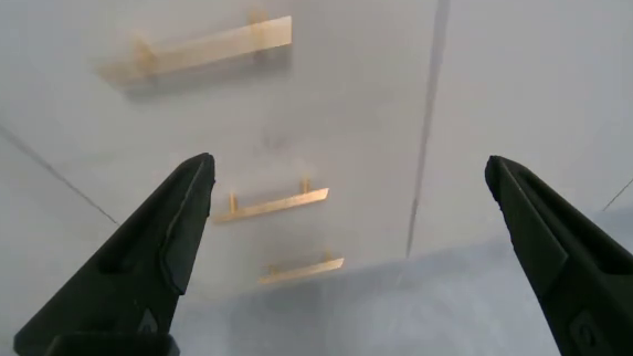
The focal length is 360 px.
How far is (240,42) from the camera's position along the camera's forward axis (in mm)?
291

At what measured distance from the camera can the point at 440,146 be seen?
0.442m

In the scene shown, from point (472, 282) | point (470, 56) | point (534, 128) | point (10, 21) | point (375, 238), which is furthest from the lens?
point (472, 282)

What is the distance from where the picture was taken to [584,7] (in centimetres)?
32.3

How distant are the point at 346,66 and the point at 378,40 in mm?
36

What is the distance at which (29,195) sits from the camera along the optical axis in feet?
1.264

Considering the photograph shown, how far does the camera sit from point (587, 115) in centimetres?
45.8

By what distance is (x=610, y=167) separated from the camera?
58.7 centimetres

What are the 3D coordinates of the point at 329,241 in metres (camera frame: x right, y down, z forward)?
(0.021, 0.101, 0.574)

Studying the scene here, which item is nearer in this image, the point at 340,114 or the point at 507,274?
the point at 340,114

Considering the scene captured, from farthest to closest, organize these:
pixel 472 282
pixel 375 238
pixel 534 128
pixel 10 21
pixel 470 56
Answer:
pixel 472 282 > pixel 375 238 > pixel 534 128 > pixel 470 56 > pixel 10 21

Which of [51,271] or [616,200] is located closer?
[51,271]

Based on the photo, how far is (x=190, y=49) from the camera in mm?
288

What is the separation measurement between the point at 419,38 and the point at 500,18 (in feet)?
0.252

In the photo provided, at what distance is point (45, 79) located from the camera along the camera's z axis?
28.8 cm

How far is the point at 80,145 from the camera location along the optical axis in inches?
13.55

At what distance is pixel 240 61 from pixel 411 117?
0.193 m

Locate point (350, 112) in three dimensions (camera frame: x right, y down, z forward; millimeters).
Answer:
(35, -68, 372)

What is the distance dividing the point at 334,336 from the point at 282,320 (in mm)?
122

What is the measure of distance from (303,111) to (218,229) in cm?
22.6

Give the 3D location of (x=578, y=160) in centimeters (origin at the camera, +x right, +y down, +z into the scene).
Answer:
(40.7, -2.7, 54.5)

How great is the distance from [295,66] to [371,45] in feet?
0.229
